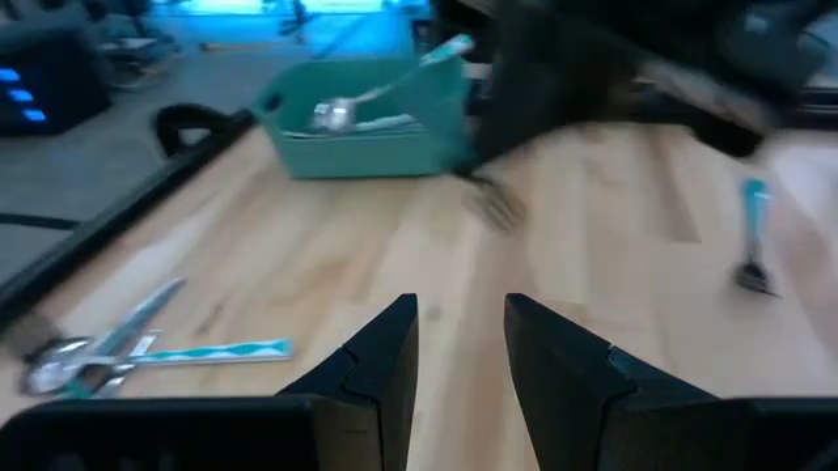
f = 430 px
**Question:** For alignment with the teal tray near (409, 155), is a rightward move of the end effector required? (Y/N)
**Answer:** N

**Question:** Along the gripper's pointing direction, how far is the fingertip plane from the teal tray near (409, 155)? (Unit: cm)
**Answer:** 30.4

